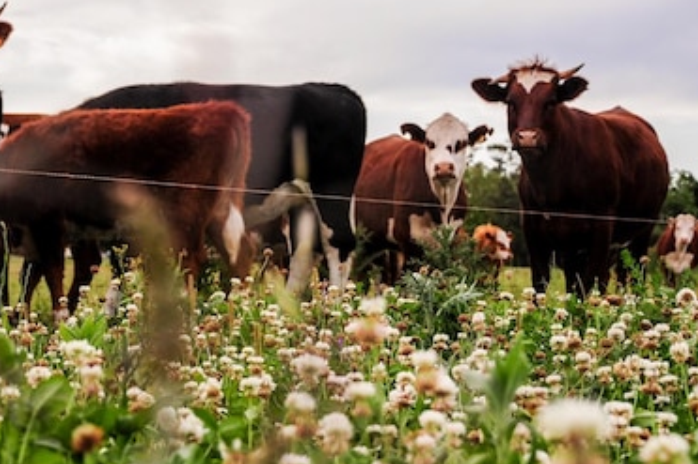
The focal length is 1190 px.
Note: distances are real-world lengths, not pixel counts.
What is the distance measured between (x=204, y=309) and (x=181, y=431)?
484 centimetres

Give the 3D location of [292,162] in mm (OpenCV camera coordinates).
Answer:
(-634, -779, 13353)

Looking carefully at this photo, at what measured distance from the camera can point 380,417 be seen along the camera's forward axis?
308 centimetres

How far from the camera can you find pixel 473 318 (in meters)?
5.53

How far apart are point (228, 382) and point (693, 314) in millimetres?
2713

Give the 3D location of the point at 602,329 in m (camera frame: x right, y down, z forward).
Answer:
(1.43, 0.55, 6.76)

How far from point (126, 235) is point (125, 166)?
533 mm

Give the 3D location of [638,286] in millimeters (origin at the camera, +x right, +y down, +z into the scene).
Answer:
(2080, 394, 8656)

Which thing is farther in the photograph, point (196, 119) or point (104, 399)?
point (196, 119)

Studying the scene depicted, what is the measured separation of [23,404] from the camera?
253cm

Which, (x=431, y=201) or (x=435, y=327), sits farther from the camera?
(x=431, y=201)

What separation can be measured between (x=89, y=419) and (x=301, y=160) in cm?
1057

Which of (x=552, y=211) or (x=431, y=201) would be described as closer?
(x=552, y=211)

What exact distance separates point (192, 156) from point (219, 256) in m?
1.77

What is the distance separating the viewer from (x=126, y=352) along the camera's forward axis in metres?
3.75

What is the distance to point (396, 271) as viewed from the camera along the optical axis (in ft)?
54.4

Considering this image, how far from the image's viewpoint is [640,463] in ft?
9.01

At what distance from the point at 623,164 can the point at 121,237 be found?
6.03m

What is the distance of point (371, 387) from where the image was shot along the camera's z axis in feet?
8.39

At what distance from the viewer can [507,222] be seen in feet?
213

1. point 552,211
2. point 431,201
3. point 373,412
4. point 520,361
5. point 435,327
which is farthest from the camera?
point 431,201

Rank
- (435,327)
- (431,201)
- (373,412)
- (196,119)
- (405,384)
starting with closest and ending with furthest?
(373,412)
(405,384)
(435,327)
(196,119)
(431,201)

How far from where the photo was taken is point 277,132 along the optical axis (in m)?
13.4
